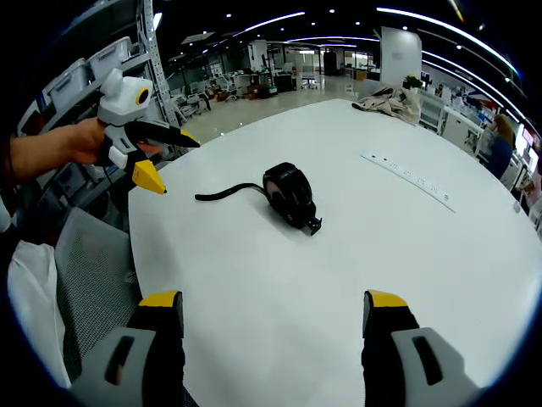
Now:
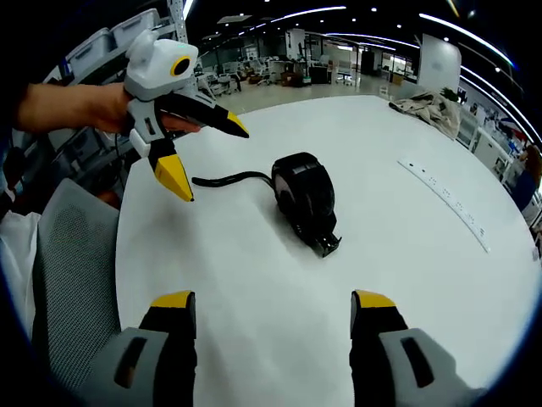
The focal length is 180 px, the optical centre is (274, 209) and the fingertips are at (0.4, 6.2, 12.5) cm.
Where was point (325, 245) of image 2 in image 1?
[311, 226]
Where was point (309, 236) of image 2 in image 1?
[299, 221]
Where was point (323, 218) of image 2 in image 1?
[306, 206]
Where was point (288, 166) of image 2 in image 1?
[276, 174]
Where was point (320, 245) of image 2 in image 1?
[307, 226]
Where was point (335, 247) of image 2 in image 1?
[319, 226]
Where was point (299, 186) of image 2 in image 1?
[286, 186]
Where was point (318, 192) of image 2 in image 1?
[299, 187]
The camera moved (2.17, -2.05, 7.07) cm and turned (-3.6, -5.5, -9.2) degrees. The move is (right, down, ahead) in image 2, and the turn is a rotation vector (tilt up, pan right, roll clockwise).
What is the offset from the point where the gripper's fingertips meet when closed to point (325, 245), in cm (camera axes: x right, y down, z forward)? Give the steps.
Same point in image 1: (311, 226)
Lens distortion: small
Without the rotation = (311, 226) rotated by (3.6, 5.5, 9.2) degrees = (327, 222)
Parallax in y = 222 − 245 = -23 px
Pixels from centre = 222 − 209 = 13 px
Depth = (focal length × move down − pixels from centre × move ahead) / parallax = (180 × (-2.05) − 13 × 7.07) / (-23) = (-369 − 91.91) / (-23) = -460.91 / (-23) = 20.0 cm
Right of the camera ≈ 5.9 cm
Down from the camera ≈ 4.2 cm
From the fingertips = (right, down, depth) − fingertips = (5.9, 4.2, 20.0) − (0.4, 6.2, 12.5) = (5.5, -2.0, 7.5) cm
Between the fingers? no
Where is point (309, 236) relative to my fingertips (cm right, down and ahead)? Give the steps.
Same point in image 1: (299, 221)
Lens distortion: small
Without the rotation = (299, 221) rotated by (3.6, 5.5, 9.2) degrees = (315, 215)
Parallax in y = 215 − 236 = -21 px
Pixels from centre = 215 − 209 = 6 px
Depth = (focal length × move down − pixels from centre × move ahead) / parallax = (180 × (-2.05) − 6 × 7.07) / (-21) = (-369 − 42.42) / (-21) = -411.42 / (-21) = 19.6 cm
Right of the camera = (x − centre x) × depth / focal length = (309 − 274) × 19.6 / 180 = 3.8 cm
Down from the camera = (y − centre y) × depth / focal length = (236 − 209) × 19.6 / 180 = 2.9 cm
From the fingertips = (right, down, depth) − fingertips = (3.8, 2.9, 19.6) − (0.4, 6.2, 12.5) = (3.4, -3.3, 7.1) cm
Between the fingers? no
